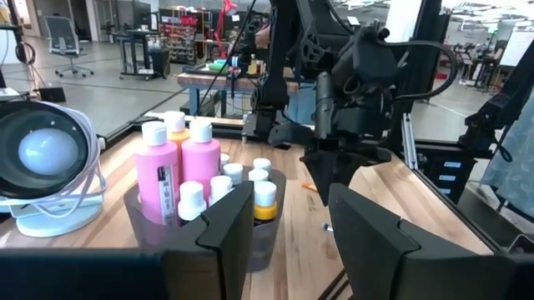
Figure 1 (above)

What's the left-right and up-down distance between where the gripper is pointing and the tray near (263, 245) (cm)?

Left by 1.7 centimetres and down by 16.0 centimetres

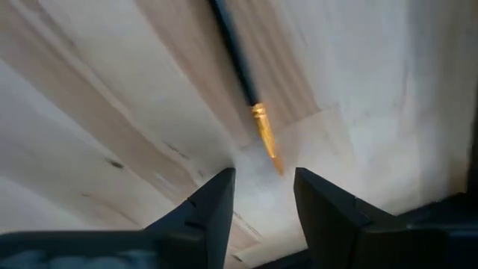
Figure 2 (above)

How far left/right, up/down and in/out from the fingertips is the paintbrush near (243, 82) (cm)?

Left by 1.1 centimetres, up by 4.3 centimetres and back by 1.3 centimetres

